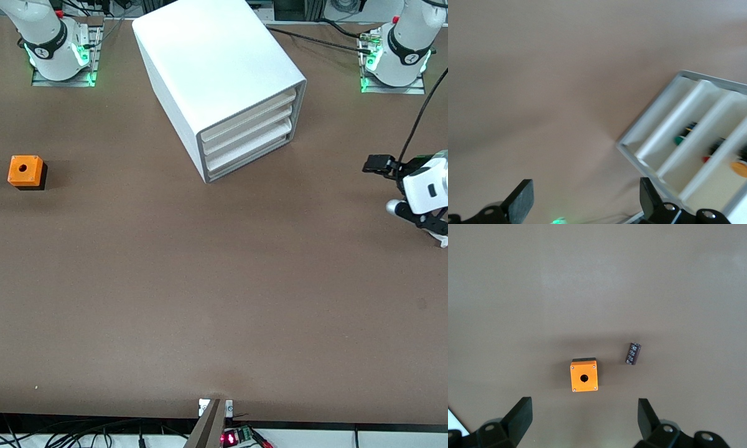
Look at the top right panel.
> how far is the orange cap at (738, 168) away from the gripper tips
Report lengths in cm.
Something like 34 cm.
